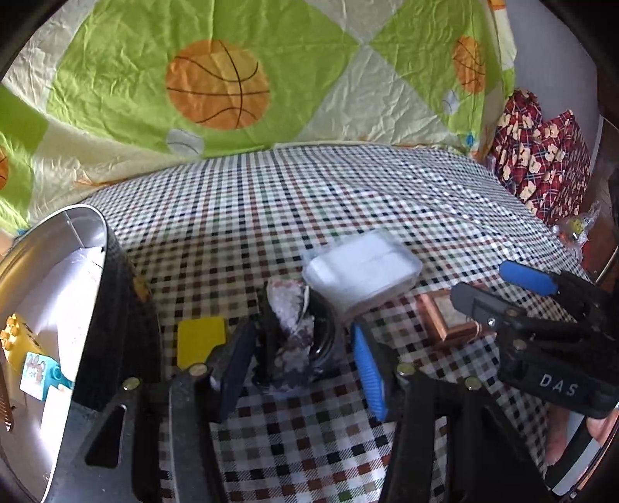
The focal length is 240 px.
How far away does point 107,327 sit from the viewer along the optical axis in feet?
0.247

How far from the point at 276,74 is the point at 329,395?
1.294 ft

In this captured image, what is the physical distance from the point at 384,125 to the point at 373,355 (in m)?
0.453

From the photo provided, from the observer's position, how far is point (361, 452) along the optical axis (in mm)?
93

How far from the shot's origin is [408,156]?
15.36 inches

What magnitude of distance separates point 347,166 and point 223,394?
34.7 centimetres

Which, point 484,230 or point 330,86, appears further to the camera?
point 330,86

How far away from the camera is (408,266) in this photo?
6.32 inches

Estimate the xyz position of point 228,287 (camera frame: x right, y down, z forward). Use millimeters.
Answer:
(-55, 17, 171)

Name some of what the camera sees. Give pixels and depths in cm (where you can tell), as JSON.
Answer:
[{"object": "clear case", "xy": [364, 271]}, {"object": "tin", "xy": [117, 279], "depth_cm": 9.6}]

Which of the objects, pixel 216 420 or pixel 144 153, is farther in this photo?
pixel 144 153

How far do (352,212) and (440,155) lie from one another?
350 millimetres

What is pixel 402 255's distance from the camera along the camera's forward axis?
0.167 m

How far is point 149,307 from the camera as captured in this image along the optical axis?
13.6 cm

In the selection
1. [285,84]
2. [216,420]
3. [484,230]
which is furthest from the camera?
[285,84]

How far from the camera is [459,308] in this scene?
120mm

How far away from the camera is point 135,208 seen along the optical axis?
0.832 feet

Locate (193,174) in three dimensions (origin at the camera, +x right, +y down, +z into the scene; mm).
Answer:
(-164, -135, 310)
